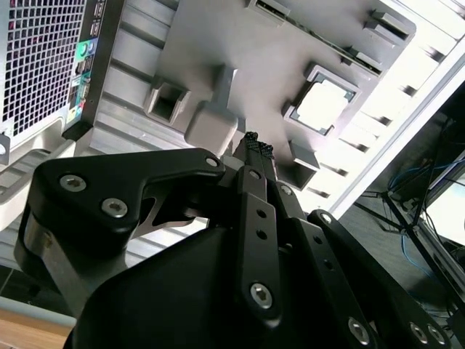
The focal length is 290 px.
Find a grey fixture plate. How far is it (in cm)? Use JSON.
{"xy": [213, 33], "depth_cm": 28.5}
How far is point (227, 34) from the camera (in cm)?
28.6
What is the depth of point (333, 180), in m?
0.380
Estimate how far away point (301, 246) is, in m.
0.090
